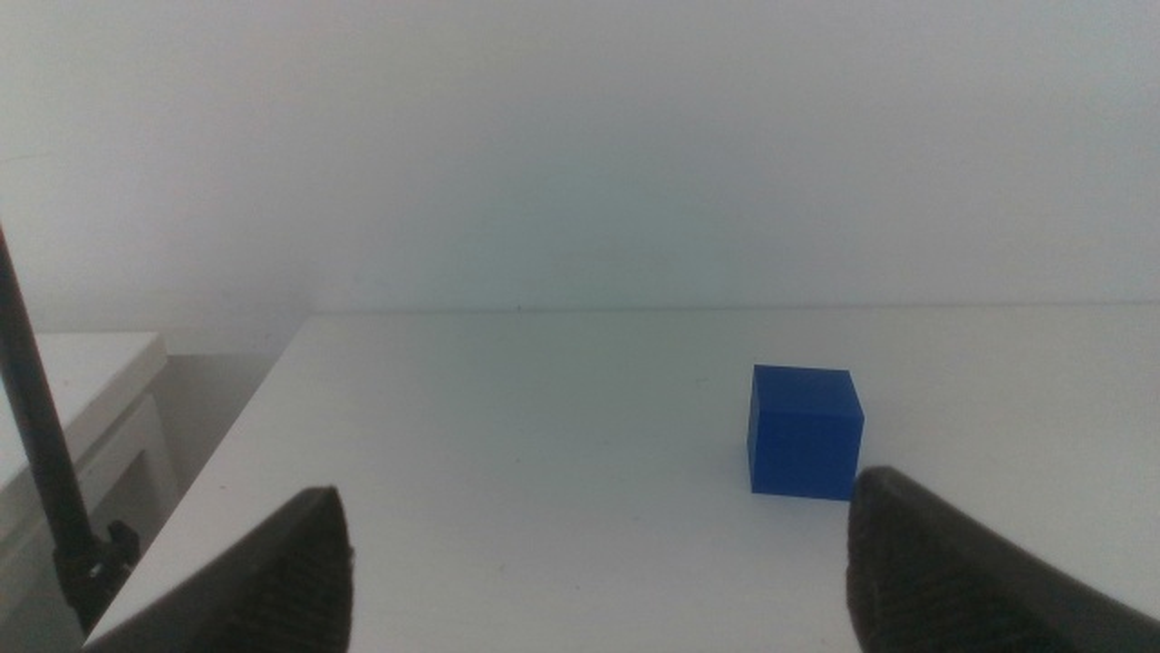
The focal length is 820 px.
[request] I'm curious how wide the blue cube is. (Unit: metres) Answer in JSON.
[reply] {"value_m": 0.054}
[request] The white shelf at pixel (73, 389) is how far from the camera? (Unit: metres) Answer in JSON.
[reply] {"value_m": 0.541}
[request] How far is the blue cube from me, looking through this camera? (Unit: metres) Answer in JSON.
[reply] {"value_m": 0.410}
